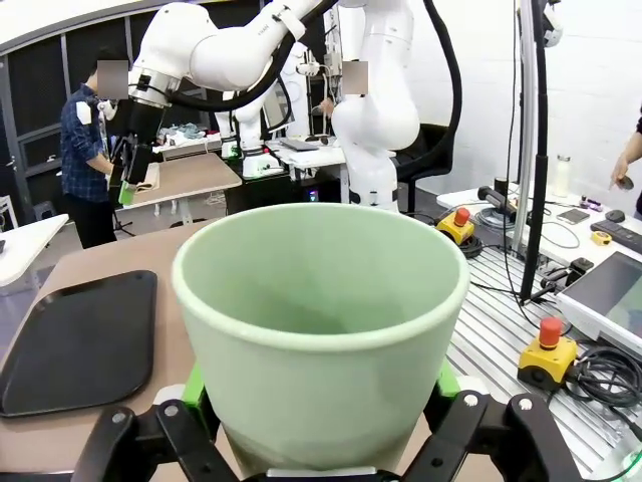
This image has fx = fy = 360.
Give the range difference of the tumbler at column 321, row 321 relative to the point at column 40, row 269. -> -2.79 m
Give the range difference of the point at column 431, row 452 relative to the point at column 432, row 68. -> -3.04 m
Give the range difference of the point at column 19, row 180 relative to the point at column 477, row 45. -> 1.12 m
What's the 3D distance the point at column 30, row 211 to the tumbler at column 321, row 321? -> 5.45 m
